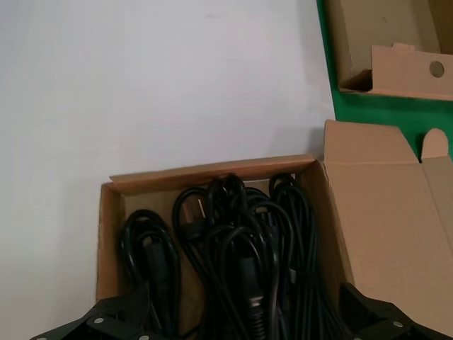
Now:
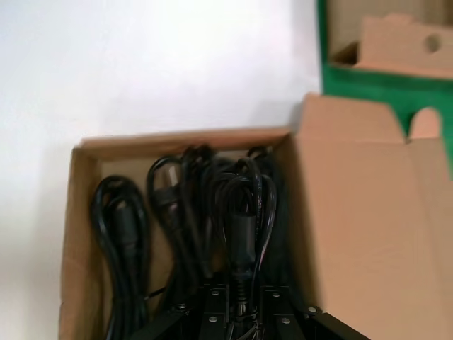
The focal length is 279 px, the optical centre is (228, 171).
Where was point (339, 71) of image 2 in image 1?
[349, 97]
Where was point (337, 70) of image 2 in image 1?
[347, 95]
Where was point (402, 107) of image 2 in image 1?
[410, 128]
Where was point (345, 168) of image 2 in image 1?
[369, 192]
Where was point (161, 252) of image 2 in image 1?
[191, 288]
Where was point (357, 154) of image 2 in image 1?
[378, 177]
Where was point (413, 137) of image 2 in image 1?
[423, 157]
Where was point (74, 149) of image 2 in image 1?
[103, 186]
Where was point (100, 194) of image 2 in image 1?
[129, 230]
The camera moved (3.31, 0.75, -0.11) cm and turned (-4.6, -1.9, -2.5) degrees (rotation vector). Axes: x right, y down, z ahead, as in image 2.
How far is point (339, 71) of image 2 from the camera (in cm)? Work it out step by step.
In image 1: (349, 97)
Lens distortion: small
Without the rotation = (349, 97) rotated by (4.6, 1.9, 2.5) degrees = (367, 77)
Shift in x = 367 − 339 = 28 px
Pixels from centre = 367 − 228 = 139 px
Depth = (focal length × move right − pixels from centre × move ahead) ÷ shift = (279 × 3.31 − 139 × (-0.11)) ÷ 28 = (923.49 − (-15.29)) ÷ 28 = 938.78 ÷ 28 = 33.5 cm
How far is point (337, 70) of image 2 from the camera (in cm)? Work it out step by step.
In image 1: (347, 95)
Lens distortion: small
Without the rotation = (347, 95) rotated by (4.6, 1.9, 2.5) degrees = (365, 75)
Shift in x = 365 − 337 = 28 px
Pixels from centre = 365 − 228 = 137 px
Depth = (focal length × move right − pixels from centre × move ahead) ÷ shift = (279 × 3.31 − 137 × (-0.11)) ÷ 28 = (923.49 − (-15.07)) ÷ 28 = 938.56 ÷ 28 = 33.5 cm
